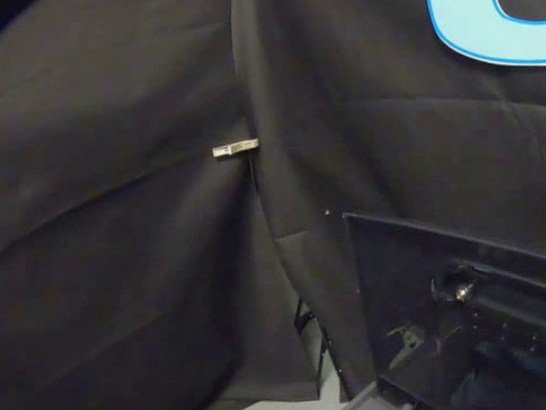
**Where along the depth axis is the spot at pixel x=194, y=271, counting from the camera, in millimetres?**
962

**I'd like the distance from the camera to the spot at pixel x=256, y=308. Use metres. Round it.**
1.08

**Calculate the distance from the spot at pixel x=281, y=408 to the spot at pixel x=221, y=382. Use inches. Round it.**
10

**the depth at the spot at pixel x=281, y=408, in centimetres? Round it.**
115

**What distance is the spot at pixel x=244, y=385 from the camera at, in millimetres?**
1211

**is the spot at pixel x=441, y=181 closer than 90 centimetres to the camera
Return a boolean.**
true

